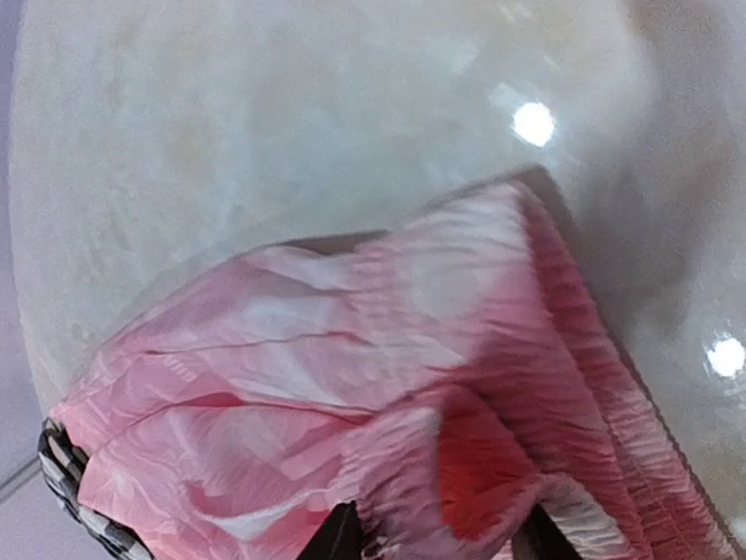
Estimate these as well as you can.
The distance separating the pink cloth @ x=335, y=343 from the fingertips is 0.057 metres.
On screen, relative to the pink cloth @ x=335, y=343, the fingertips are lower.
